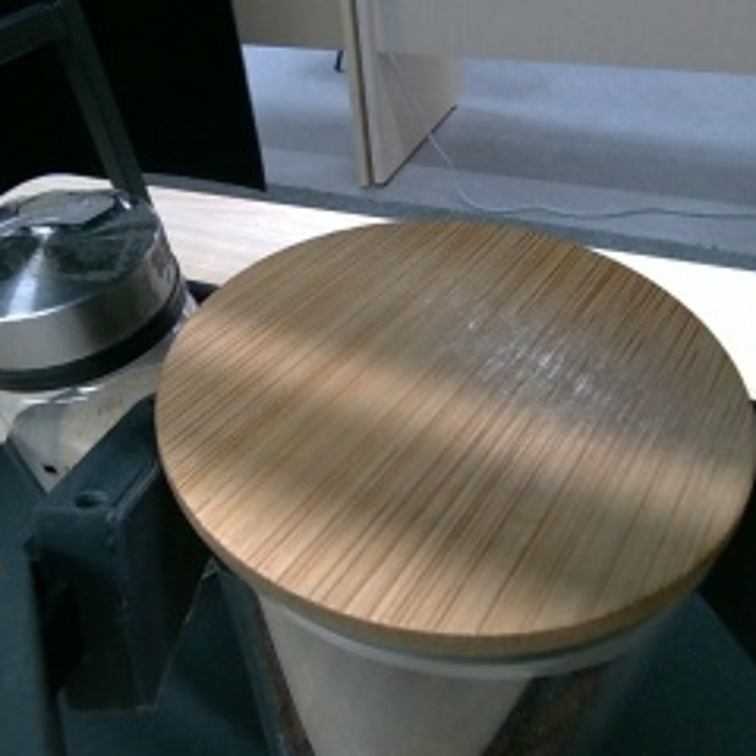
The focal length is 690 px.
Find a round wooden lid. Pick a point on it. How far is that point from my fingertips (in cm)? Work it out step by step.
Where the fingertips would meet: pixel (431, 418), depth ~ 11.2 cm
Round wooden lid: pixel (458, 439), depth ~ 6.2 cm
Ahead = object depth - fingertip depth = 6.2 - 11.2 = -5.0 cm
Right of the fingertips ~ -0.1 cm
Down from the fingertips ~ -0.1 cm
Distance = sqrt(ahead**2 + right**2 + down**2) = sqrt((-5.0)**2 + (-0.1)**2 + (-0.1)**2) = 5.0 cm
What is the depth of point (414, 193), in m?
1.72
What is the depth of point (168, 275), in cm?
16.2
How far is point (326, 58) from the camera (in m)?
2.41
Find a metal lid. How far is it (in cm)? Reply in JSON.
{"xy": [51, 281], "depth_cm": 14.6}
